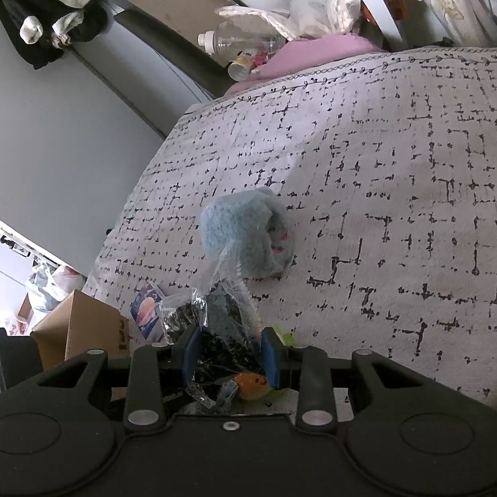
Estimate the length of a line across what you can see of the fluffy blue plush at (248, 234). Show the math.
Physical size: about 8.0 cm
Endpoints: (203, 245), (288, 226)
Apparent size = sqrt((288 - 203)^2 + (245 - 226)^2) = 87 px
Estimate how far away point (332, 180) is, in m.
0.282
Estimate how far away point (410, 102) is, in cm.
26.1
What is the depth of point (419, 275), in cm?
18.4
